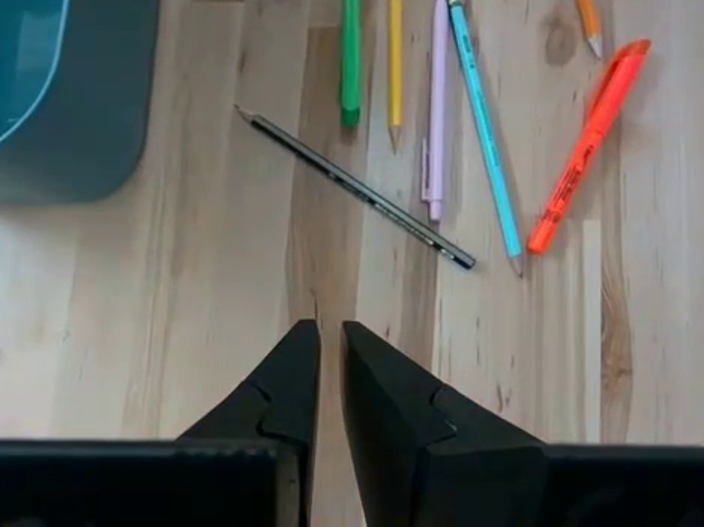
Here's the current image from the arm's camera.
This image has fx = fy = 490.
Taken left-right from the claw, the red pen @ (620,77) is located 17 cm to the right.
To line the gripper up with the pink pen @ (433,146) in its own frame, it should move 7 cm to the right and 2 cm up.
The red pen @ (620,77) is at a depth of 27 cm.
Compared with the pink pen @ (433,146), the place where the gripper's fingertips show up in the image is lower.
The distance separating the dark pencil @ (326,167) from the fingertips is 20 cm.
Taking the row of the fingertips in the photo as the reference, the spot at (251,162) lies above it.
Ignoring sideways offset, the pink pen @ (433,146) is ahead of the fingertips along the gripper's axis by 20 cm.
